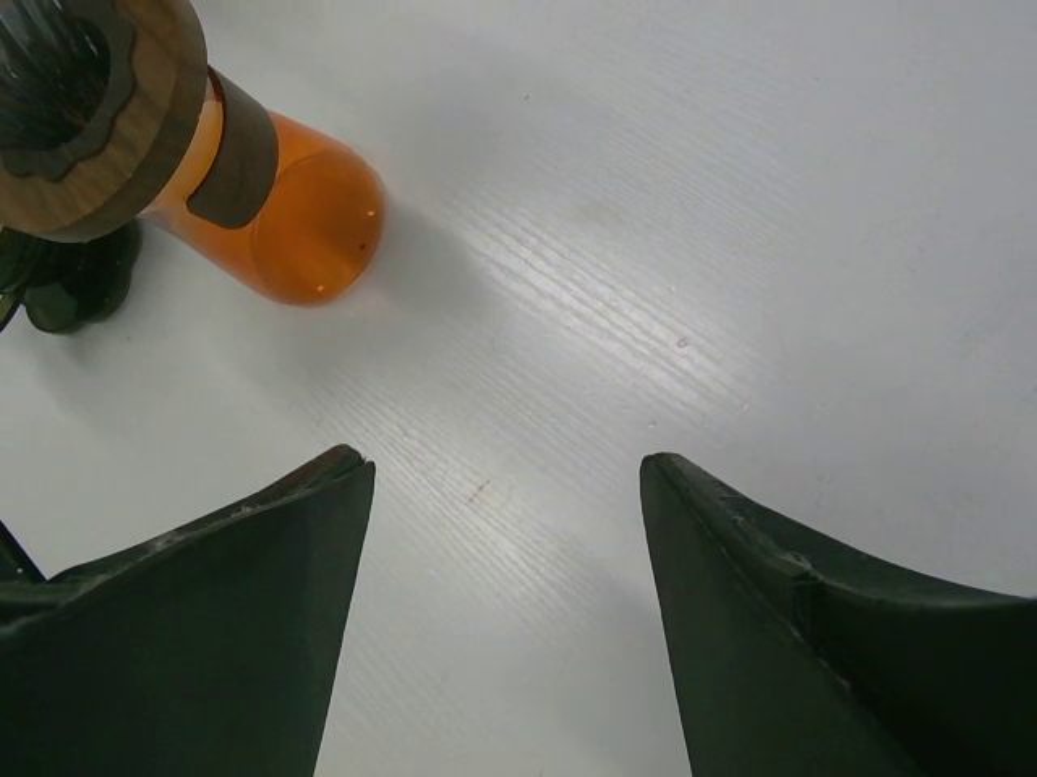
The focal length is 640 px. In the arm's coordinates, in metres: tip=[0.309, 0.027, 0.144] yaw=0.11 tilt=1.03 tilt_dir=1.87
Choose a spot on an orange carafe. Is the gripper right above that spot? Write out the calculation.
Orange carafe: pixel (308, 243)
Where the gripper would land: (604, 464)
Gap right in the image ~ -0.127 m
Gap up in the image ~ 0.100 m
Image right, in the arm's axes = (cos(yaw), sin(yaw)) = (cos(0.11), sin(0.11)) = (0.994, 0.110)
Image up, in the arm's axes = (-sin(yaw), cos(yaw)) = (-0.110, 0.994)
Move = gap right * image right + gap up * image up = -0.127 * (0.994, 0.110) + 0.100 * (-0.110, 0.994) = (-0.137, 0.085) m
Target = tip + move = (0.309, 0.027) + (-0.137, 0.085) = (0.172, 0.112) m
Length of the move = sqrt((-0.137)**2 + 0.085**2) = 0.161 m
Lined up (within 0.02 m)? 0.161 >= 0.02, so no
